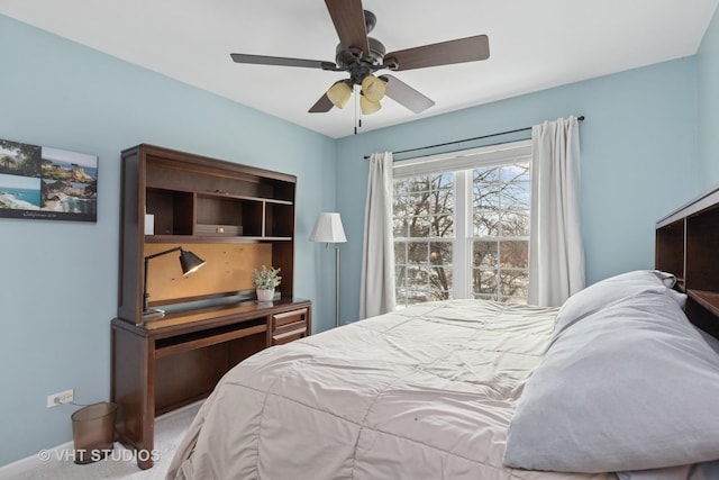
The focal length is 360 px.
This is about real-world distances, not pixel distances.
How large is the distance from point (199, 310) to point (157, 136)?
4.60 ft

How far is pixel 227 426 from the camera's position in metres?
1.29

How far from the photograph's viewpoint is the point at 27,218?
7.07ft

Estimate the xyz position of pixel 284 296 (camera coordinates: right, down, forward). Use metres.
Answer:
(-0.74, 0.56, 3.58)

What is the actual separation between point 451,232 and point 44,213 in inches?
130

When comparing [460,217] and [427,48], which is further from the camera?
[460,217]

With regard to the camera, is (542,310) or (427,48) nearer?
(427,48)

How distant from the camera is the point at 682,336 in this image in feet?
2.81

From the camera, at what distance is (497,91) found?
316 cm

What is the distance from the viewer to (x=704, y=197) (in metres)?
1.04

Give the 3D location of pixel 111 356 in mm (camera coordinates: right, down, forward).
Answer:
(-1726, 814, 2510)

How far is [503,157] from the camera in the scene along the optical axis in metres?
3.37

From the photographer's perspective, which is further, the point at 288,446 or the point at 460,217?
the point at 460,217

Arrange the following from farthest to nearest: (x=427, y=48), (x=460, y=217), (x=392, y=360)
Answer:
(x=460, y=217), (x=427, y=48), (x=392, y=360)

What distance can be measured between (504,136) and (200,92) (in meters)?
2.75

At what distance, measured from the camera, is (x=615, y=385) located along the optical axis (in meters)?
0.76

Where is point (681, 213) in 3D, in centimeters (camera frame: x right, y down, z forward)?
(125, -10, 140)

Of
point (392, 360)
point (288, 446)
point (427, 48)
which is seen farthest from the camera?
point (427, 48)

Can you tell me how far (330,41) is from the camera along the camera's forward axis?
93.4 inches

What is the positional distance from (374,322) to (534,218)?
185 cm

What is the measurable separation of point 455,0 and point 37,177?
2.66 meters

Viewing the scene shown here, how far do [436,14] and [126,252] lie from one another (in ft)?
8.27

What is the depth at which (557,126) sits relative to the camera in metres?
2.98
